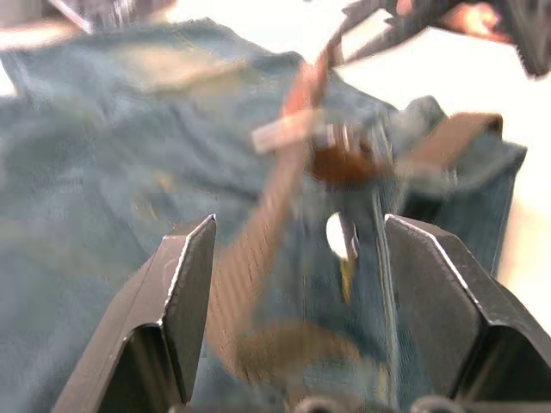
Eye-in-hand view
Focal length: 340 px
Between the spot at (84, 44) and the spot at (256, 87), what's the distance? (Unit: cm) Leave out the unit.
20.6
How much distance separates the camera from the spot at (84, 44)? (Unit: cm) Leave out the unit.
37.9
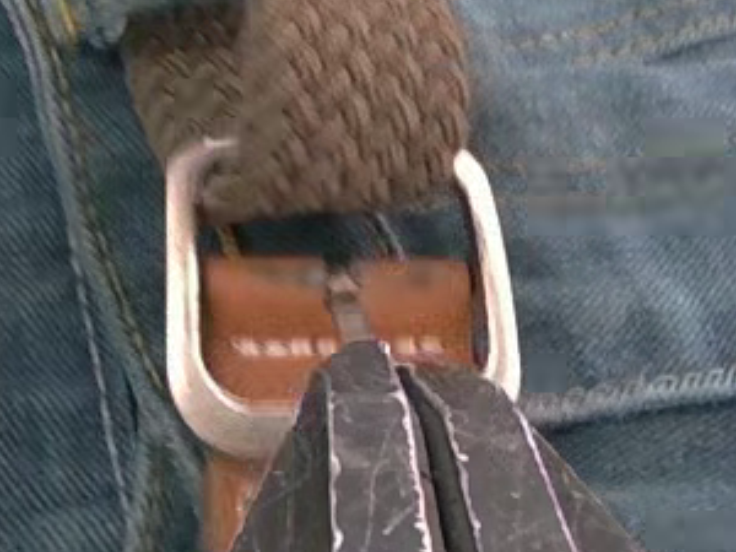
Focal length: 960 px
Between the spot at (523, 165) and the spot at (693, 423), what's the distance? (Unit: cm) Leave out the unit.
4.5
How much distance separates the camera from the spot at (523, 165)? (Unit: cm) Leave out the unit.
14.7
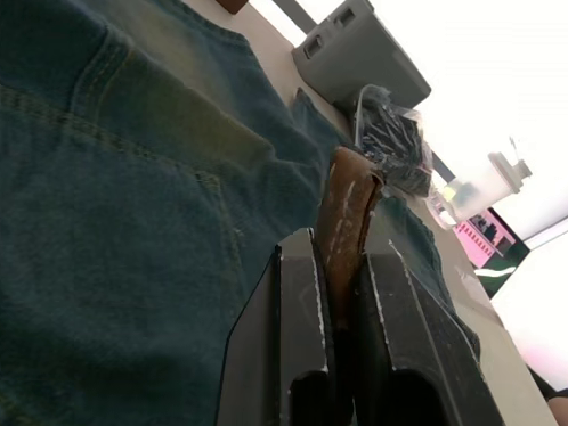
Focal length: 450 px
Between the spot at (376, 312) and the spot at (119, 259), what's the distance? (Unit: cm) Leave out the unit.
13.6
How much distance separates the camera from the spot at (251, 74)? (Unit: cm) Leave out the unit.
38.3
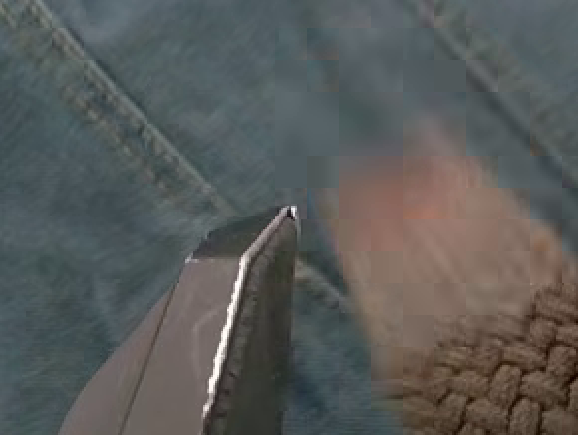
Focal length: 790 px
Between the spot at (549, 22) and the spot at (415, 46), what's the distance? (Unit: cm) Leave out the unit.
4.0
How much distance separates the camera from the spot at (64, 158)? (Unit: cm) Leave out the unit.
20.0
